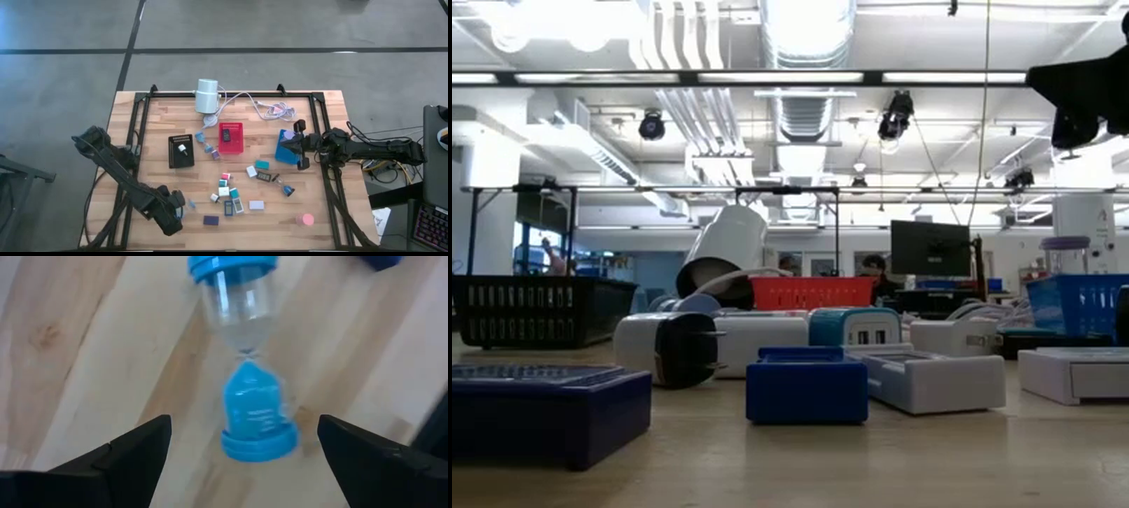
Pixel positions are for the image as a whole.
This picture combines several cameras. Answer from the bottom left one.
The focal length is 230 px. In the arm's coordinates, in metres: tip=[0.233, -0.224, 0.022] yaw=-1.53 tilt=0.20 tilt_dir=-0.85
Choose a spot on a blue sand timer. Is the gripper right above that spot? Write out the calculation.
Blue sand timer: pixel (251, 389)
Where the gripper would land: (246, 423)
Offset right in the image ~ 0.001 m
Offset up in the image ~ 0.018 m
Image right, in the arm's axes = (cos(yaw), sin(yaw)) = (cos(-1.53), sin(-1.53)) = (0.041, -0.999)
Image up, in the arm's axes = (-sin(yaw), cos(yaw)) = (0.999, 0.041)
Move = offset right * image right + offset up * image up = 0.001 * (0.041, -0.999) + 0.018 * (0.999, 0.041) = (0.018, 0.000) m
New position = tip + move = (0.233, -0.224) + (0.018, 0.000) = (0.251, -0.224) m
Distance to move = sqrt(0.018**2 + 0.000**2) = 0.018 m
Lined up (within 0.02 m)? 0.018 < 0.02, so yes
